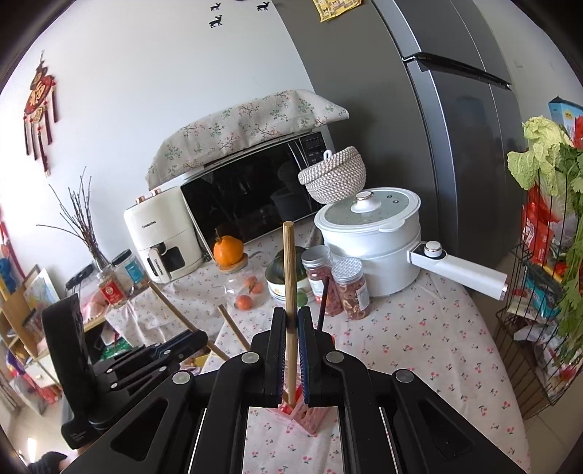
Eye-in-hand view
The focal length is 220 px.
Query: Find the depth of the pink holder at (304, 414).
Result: about 9.4 inches
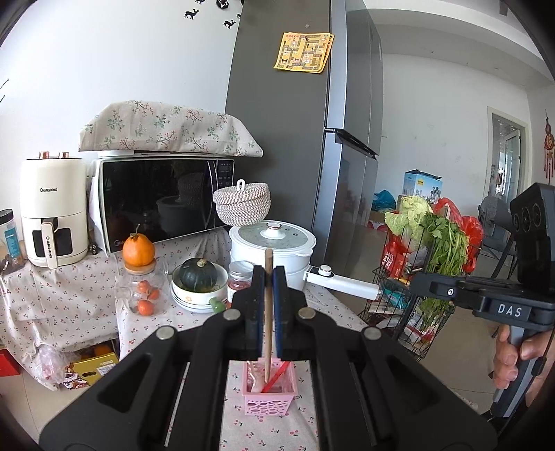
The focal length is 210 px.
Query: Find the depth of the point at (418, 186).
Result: about 40.7 inches
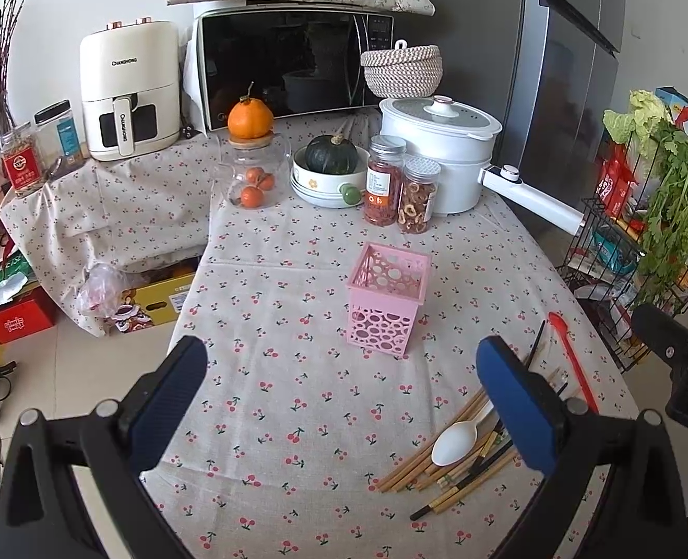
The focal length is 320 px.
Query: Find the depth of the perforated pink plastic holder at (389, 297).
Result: about 11.9 inches
